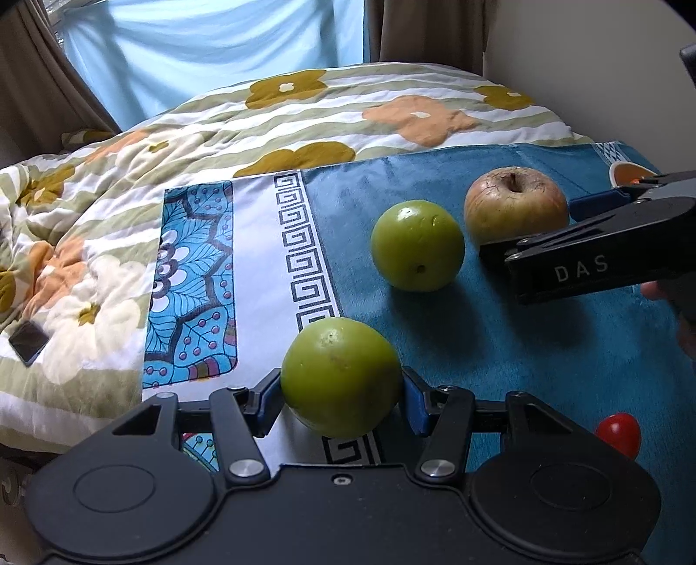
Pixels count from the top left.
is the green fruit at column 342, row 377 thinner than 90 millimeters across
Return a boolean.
True
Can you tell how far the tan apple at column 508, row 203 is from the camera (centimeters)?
16.7 centimeters.
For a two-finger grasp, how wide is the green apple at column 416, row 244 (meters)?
0.054 meters.
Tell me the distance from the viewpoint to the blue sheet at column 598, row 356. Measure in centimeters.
16.2 centimeters.
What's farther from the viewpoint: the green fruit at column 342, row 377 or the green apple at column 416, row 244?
The green apple.
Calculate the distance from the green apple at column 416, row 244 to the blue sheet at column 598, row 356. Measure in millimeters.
145 millimeters.
